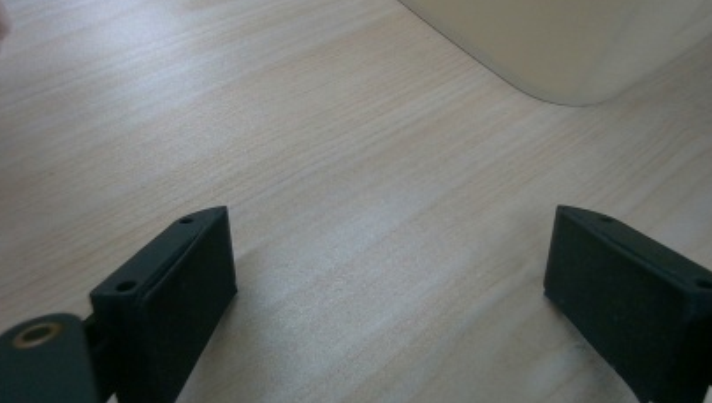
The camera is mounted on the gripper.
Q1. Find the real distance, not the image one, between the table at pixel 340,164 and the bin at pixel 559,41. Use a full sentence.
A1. Between the table at pixel 340,164 and the bin at pixel 559,41, the distance is 78 millimetres.

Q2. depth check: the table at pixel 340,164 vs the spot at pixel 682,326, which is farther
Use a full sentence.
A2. Comparing how far the table at pixel 340,164 and the spot at pixel 682,326 are from the camera, the farther is the table at pixel 340,164.

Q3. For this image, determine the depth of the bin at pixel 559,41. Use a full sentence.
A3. Looking through the camera, the bin at pixel 559,41 is about 116 millimetres away.

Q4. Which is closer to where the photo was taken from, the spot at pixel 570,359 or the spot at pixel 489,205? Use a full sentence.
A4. Out of the spot at pixel 570,359 and the spot at pixel 489,205, closest to the camera is the spot at pixel 570,359.

